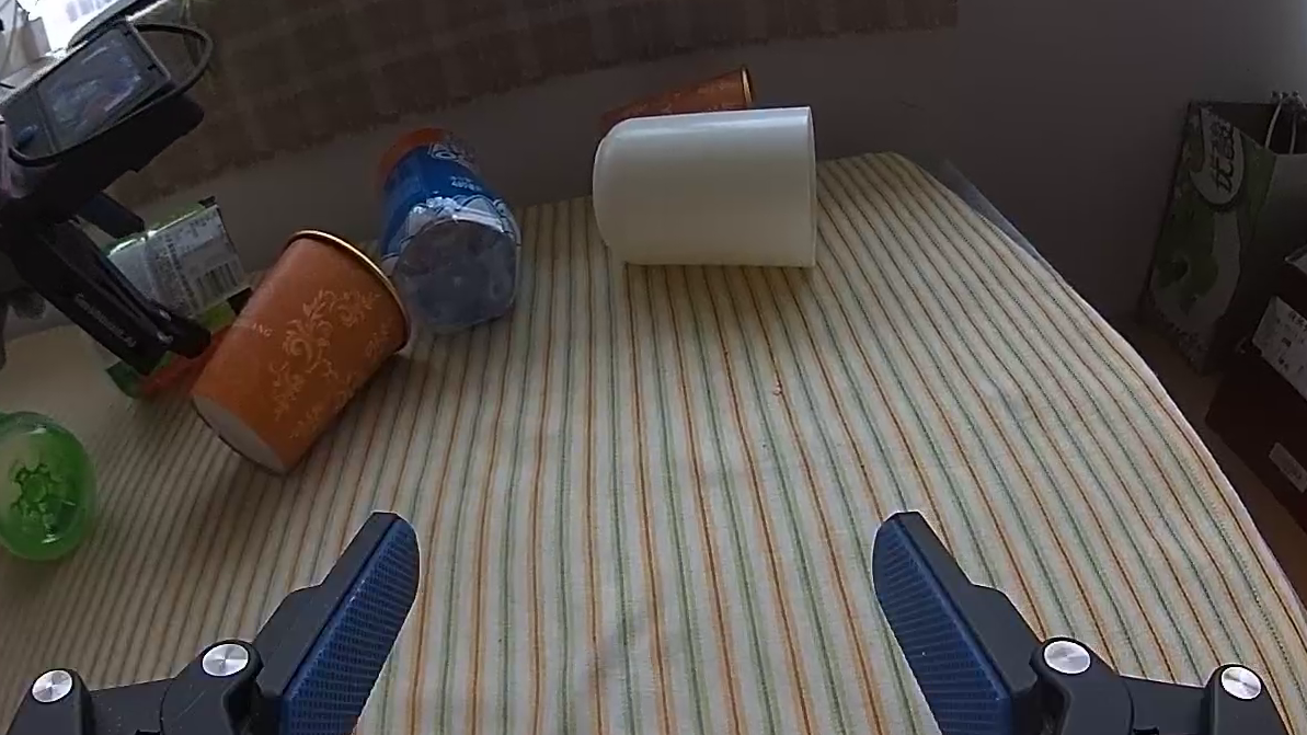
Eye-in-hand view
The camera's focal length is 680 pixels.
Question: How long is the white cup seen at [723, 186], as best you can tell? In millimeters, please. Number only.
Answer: 96

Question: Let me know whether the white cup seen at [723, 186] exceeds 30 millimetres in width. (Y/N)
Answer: Y

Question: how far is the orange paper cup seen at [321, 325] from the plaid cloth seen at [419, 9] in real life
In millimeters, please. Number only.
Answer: 225

